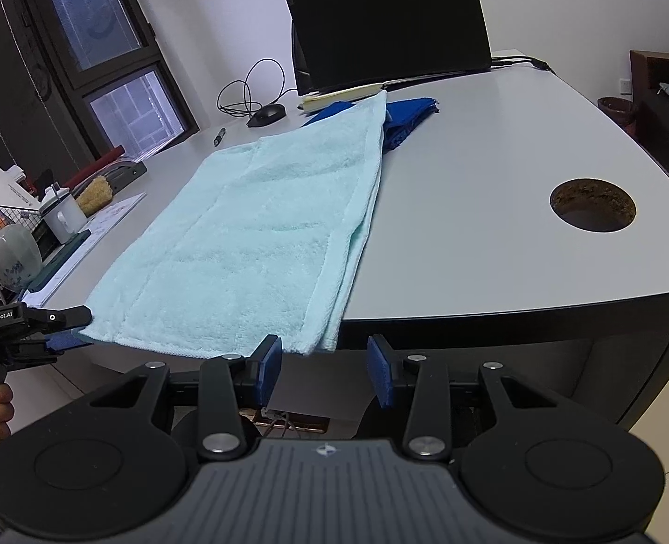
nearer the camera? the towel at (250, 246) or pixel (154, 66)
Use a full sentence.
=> The towel at (250, 246) and pixel (154, 66) differ in depth, and the closer of them is the towel at (250, 246).
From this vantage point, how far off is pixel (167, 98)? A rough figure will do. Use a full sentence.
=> The depth at pixel (167, 98) is 167 cm.
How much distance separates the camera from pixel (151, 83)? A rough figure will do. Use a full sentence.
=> The z-distance from the camera to pixel (151, 83) is 155 cm.
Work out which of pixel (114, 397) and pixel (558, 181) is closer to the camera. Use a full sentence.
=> Of pixel (114, 397) and pixel (558, 181), the shallower in depth is pixel (114, 397).
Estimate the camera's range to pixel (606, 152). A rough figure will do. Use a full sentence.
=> Pixel (606, 152) has a depth from the camera of 20 cm.
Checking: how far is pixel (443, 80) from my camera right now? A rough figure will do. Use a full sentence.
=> Relative to the camera, pixel (443, 80) sits at a depth of 48 cm.
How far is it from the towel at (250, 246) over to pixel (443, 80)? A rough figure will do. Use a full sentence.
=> Measured in 3D, the distance from the towel at (250, 246) to pixel (443, 80) is 44 cm.
